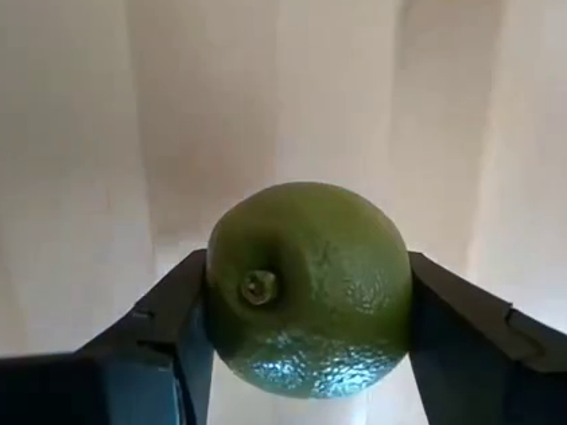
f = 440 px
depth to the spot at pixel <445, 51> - 168 mm
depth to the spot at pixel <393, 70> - 164 mm
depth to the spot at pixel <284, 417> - 203 mm
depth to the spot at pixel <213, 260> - 89 mm
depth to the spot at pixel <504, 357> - 65 mm
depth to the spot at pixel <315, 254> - 81 mm
